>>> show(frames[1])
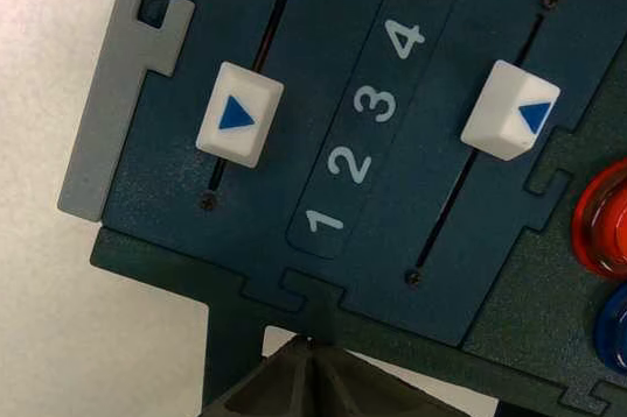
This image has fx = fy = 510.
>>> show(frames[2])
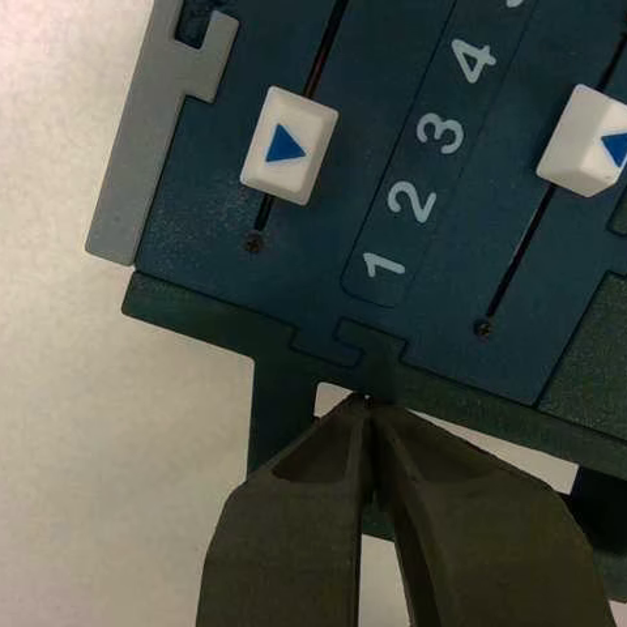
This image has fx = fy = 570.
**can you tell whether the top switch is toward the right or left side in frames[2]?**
right

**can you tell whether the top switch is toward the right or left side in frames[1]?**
right

